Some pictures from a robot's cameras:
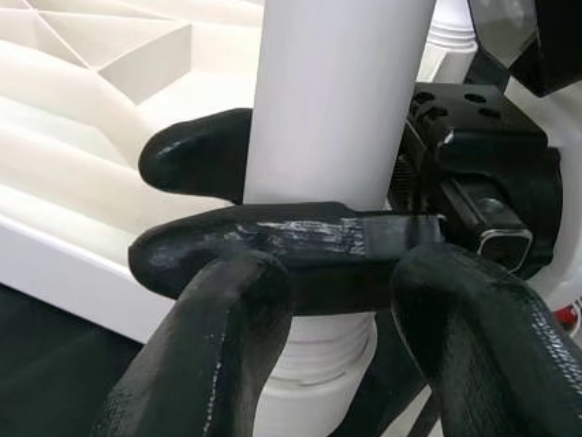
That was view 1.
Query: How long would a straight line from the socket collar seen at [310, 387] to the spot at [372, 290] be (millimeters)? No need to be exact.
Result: 71 millimetres.
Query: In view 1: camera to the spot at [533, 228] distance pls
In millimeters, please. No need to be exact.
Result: 139 millimetres.
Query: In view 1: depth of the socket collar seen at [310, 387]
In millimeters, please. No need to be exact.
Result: 179 millimetres.
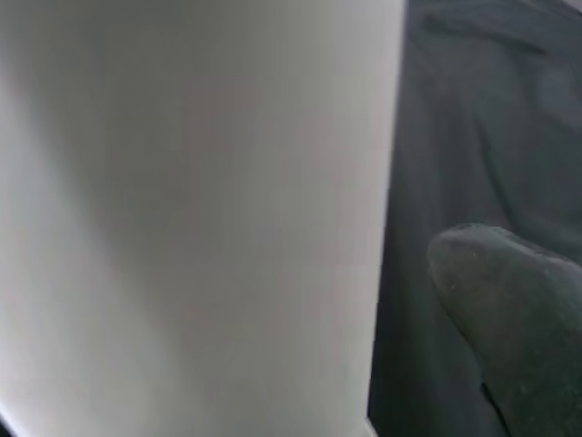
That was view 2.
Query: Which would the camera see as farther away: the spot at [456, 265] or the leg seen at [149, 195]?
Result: The spot at [456, 265].
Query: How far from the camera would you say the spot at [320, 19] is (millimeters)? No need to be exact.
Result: 70 millimetres.
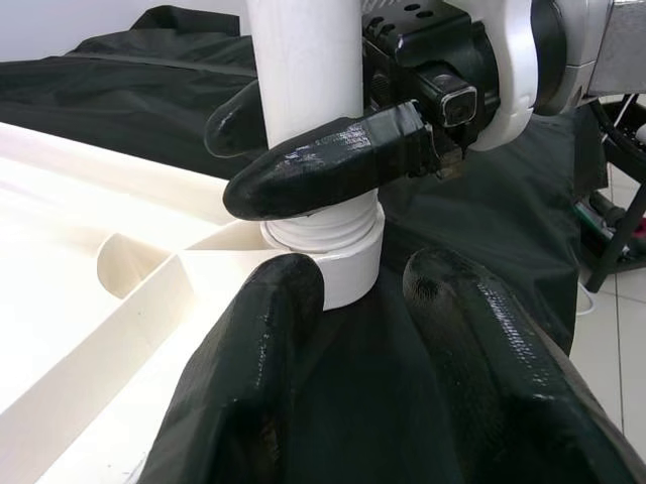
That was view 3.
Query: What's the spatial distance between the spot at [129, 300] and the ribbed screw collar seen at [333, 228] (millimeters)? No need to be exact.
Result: 79 millimetres.
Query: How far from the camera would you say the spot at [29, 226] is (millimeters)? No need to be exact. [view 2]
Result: 56 millimetres.
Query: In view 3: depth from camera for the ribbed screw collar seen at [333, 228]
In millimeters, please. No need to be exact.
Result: 155 millimetres.
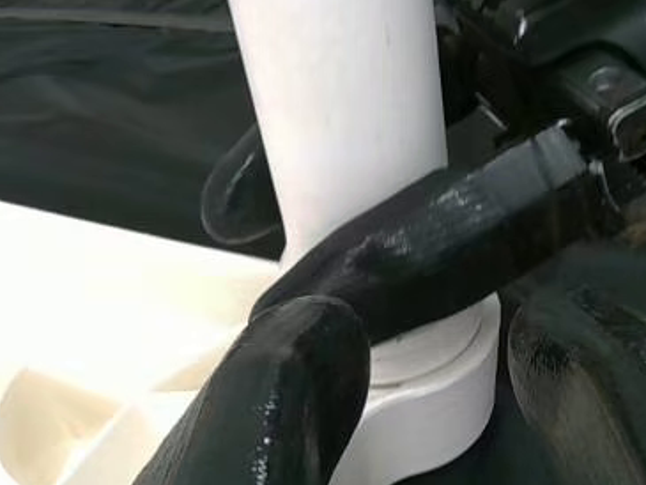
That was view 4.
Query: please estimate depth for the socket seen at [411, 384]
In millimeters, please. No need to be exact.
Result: 162 millimetres.
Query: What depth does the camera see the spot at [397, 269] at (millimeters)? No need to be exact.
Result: 120 millimetres.
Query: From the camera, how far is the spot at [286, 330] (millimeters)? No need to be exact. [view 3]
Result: 69 millimetres.
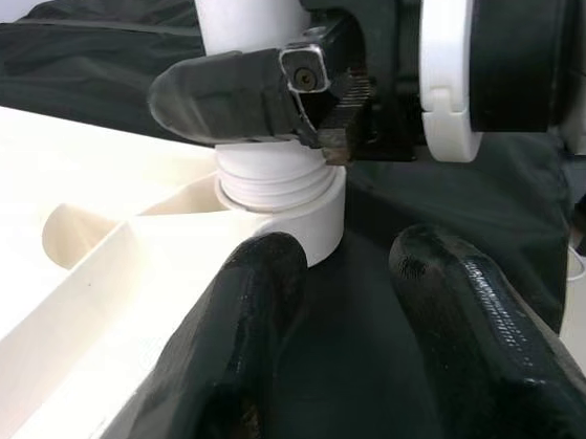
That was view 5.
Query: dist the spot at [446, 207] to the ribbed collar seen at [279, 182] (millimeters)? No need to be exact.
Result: 106 millimetres.
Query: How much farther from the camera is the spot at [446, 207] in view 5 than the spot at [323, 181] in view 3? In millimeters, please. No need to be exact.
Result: 97 millimetres.
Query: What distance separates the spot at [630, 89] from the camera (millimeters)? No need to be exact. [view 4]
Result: 121 millimetres.
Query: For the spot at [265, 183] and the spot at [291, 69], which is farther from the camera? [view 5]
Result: The spot at [265, 183].
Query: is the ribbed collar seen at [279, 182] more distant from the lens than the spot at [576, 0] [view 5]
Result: Yes.
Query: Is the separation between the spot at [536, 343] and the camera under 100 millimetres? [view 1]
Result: Yes.
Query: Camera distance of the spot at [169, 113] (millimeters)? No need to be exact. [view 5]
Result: 141 millimetres.
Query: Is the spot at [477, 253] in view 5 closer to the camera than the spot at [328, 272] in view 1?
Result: Yes.
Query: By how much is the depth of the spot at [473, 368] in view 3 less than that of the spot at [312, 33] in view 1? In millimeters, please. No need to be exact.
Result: 56 millimetres.
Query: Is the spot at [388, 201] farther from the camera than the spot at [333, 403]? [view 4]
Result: Yes.
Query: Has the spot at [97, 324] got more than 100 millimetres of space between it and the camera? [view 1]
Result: Yes.
